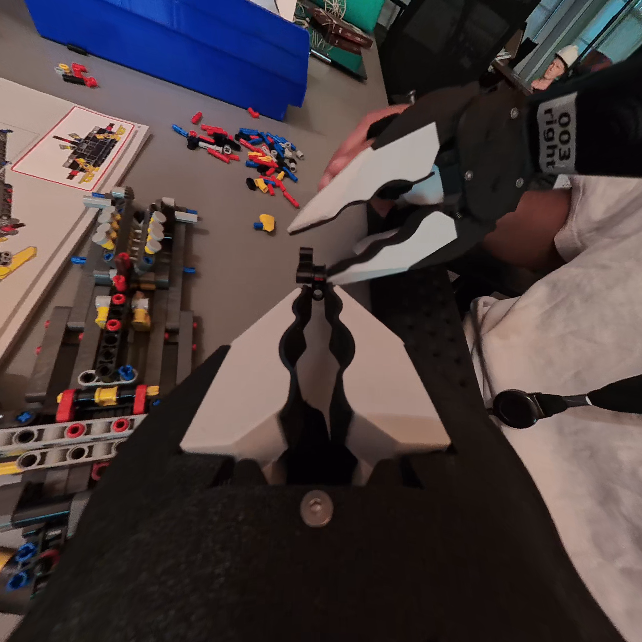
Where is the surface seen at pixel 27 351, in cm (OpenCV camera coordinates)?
(-15.9, 1.6, 14.6)

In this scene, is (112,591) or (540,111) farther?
(540,111)

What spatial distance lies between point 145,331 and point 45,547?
103 mm

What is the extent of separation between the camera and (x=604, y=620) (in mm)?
41

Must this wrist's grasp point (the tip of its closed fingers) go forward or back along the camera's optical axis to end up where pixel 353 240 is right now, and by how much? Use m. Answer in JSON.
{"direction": "forward", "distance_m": 0.154}

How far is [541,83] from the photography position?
2763 mm

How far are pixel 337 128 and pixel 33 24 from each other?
0.373 m

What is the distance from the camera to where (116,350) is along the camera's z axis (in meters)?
0.131

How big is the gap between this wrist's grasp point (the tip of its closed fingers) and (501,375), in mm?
214

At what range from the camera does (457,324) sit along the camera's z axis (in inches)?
10.44

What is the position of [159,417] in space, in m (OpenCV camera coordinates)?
(-0.042, 0.025, 0.071)

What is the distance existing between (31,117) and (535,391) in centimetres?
49.0

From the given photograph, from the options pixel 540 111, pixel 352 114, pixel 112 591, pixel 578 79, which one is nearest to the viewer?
pixel 112 591

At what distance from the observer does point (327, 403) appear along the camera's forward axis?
0.194 m

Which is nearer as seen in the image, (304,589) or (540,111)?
(304,589)

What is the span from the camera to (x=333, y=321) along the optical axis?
0.419 ft

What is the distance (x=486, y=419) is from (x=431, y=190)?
162 millimetres

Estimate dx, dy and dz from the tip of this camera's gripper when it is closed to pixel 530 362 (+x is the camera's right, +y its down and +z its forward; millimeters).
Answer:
(194, 53, 97)

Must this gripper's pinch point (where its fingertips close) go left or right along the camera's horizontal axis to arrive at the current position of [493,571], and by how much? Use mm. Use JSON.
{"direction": "right", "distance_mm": 27}

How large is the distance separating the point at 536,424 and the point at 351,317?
0.744ft

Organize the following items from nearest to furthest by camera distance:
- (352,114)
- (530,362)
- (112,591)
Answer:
1. (112,591)
2. (530,362)
3. (352,114)

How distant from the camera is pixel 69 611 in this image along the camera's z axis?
0.040 metres

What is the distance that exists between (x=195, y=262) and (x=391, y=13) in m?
6.343

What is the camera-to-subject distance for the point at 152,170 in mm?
248

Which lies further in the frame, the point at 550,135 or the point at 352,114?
the point at 352,114

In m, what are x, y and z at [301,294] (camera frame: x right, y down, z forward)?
(-0.009, -0.012, 0.125)

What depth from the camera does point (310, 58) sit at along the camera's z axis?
0.588m
